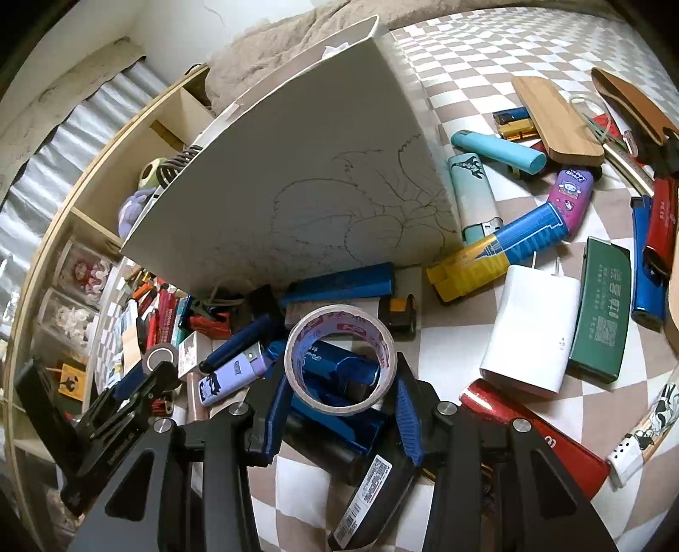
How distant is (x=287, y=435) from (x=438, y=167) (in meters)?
0.14

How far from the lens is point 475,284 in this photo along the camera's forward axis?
114 millimetres

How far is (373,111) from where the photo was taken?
6.9cm

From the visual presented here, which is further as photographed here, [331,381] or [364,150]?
[331,381]

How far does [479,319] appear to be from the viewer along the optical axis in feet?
0.37

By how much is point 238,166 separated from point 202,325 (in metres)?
0.17

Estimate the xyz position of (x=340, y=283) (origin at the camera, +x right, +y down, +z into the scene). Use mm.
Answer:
(-1, -5, 158)

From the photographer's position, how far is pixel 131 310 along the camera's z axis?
0.35 metres

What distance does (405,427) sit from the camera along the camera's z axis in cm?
7.9

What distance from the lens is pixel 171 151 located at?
0.92m

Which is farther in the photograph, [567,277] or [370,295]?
[370,295]

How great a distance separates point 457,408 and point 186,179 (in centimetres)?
14.6

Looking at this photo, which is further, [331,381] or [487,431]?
[331,381]

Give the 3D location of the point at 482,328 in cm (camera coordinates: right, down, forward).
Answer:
(6.6, 1.7, 10.9)

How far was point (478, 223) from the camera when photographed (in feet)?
0.41

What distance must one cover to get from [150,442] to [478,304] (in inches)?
5.66

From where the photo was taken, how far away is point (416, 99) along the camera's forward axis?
3.36 inches
